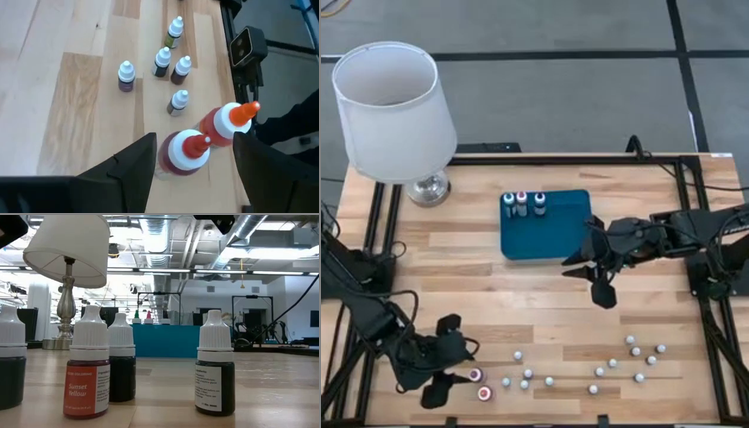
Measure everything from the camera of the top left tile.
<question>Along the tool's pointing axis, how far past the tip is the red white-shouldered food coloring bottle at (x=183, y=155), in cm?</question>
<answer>Approx. 1.3 cm.</answer>
